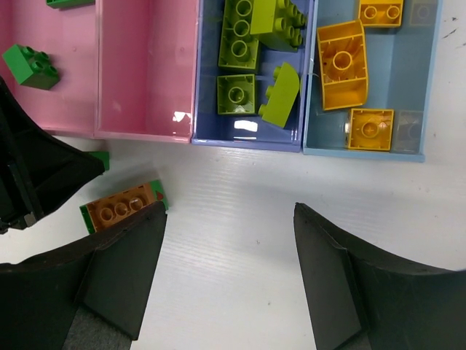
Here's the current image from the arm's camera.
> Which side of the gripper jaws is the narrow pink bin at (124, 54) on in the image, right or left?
left
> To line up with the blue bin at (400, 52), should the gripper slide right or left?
right
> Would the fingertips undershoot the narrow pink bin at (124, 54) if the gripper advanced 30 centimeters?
no
